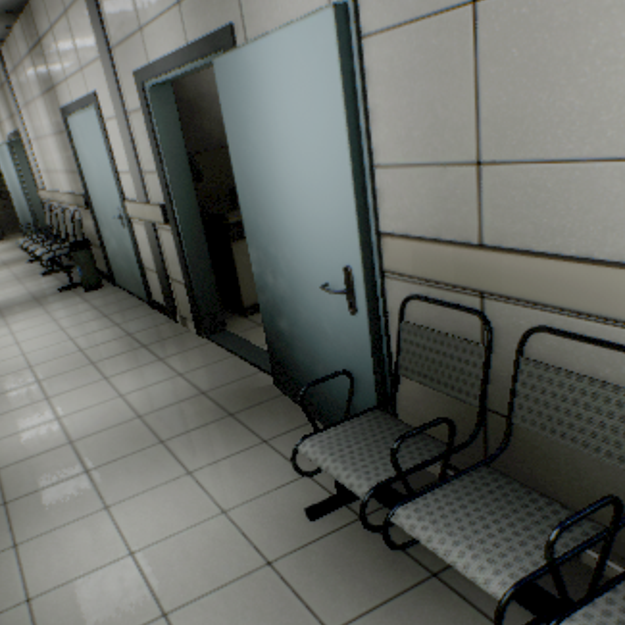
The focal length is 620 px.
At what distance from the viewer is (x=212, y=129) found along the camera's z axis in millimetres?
6158

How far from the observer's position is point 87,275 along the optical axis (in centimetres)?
822

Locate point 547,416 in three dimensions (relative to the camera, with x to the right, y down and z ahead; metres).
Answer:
(0.80, 0.38, 2.17)

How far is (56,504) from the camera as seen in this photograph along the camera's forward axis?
10.7ft

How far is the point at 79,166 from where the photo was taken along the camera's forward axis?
7.89 meters

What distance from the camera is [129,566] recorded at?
2.66 m

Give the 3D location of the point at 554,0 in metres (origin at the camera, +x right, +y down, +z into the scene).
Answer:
(0.67, -0.84, 1.99)

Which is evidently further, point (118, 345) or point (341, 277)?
point (118, 345)

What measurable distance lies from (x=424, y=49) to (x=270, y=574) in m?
2.12

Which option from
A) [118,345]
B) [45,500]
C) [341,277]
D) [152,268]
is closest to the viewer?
[341,277]

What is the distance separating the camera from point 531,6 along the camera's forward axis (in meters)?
2.06

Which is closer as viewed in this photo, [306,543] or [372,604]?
[372,604]

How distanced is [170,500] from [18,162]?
1172 cm

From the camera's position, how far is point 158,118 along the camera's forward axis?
510cm

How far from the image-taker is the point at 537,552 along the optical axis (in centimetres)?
180

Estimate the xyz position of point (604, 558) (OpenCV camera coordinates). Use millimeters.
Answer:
(833, 715, 1739)

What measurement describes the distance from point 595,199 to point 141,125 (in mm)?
4298

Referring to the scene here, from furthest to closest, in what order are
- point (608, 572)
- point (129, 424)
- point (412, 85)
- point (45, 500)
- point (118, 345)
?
point (118, 345), point (129, 424), point (45, 500), point (412, 85), point (608, 572)

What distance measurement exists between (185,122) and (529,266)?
4534 millimetres

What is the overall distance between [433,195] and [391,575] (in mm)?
1537

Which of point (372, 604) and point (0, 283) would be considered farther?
point (0, 283)

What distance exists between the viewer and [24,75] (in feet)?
30.4

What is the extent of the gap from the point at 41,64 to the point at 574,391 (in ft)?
26.3
